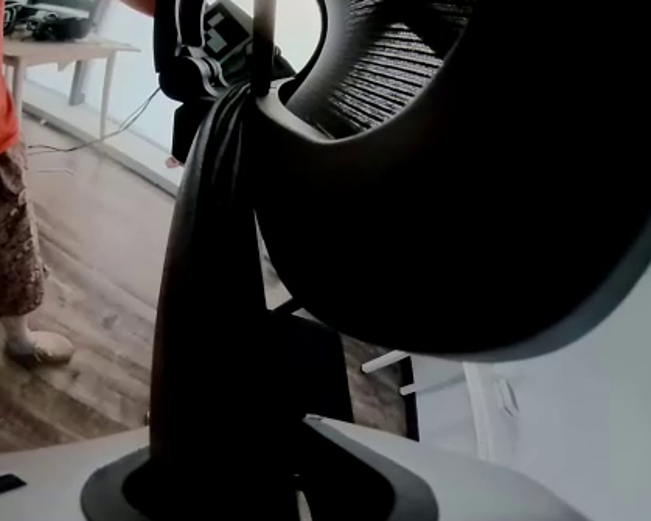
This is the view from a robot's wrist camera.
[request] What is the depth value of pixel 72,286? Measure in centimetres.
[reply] Looks like 58.7 cm.
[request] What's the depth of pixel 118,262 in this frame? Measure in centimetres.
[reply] That's 81.2 cm.
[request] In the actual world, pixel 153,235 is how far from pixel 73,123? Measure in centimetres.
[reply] I get 109.7 cm.
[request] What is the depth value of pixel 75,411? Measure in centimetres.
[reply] Roughly 37.7 cm.
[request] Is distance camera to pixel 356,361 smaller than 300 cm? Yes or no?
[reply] Yes
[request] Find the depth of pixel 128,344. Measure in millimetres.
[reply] Depth: 654 mm.
